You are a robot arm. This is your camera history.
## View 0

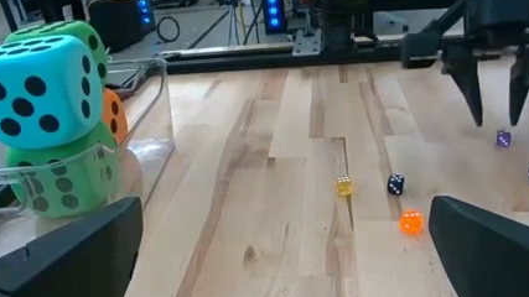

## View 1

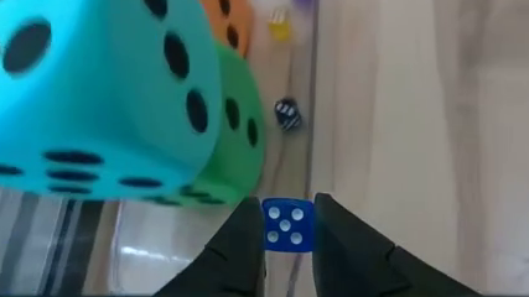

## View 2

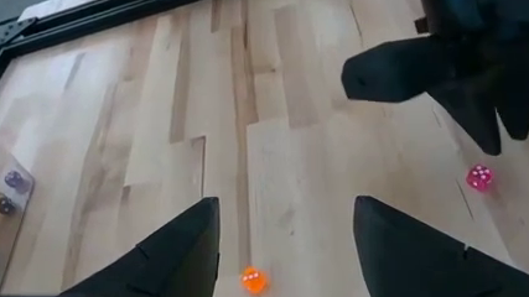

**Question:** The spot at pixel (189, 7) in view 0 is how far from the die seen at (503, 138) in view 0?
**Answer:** ~475.3 cm

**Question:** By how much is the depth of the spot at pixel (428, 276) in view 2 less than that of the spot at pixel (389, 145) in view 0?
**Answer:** 38.6 cm

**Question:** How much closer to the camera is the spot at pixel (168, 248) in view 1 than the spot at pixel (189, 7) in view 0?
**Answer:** 447.7 cm

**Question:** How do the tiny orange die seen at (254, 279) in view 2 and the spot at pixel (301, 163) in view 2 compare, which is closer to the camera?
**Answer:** the tiny orange die seen at (254, 279) in view 2

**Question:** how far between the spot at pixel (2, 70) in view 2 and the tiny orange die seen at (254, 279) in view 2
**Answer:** ~57.9 cm

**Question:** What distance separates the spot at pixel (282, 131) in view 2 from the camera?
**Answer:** ~39.2 cm

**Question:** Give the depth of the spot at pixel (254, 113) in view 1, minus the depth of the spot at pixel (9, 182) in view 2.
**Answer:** -20.2 cm

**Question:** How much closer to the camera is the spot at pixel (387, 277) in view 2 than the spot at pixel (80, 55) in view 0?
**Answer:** 25.4 cm

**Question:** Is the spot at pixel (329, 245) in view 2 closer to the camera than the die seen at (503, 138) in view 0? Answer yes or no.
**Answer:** yes

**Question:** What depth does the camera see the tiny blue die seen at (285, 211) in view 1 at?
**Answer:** ~10.3 cm

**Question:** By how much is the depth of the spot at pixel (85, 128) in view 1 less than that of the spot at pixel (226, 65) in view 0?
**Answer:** 65.9 cm

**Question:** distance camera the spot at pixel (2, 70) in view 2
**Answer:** ~62.9 cm

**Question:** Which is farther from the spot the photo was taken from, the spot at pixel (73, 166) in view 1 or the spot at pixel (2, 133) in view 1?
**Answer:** the spot at pixel (73, 166) in view 1

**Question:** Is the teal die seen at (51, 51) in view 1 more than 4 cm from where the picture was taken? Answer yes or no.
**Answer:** yes

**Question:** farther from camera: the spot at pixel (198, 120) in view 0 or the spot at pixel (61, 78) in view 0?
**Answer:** the spot at pixel (198, 120) in view 0

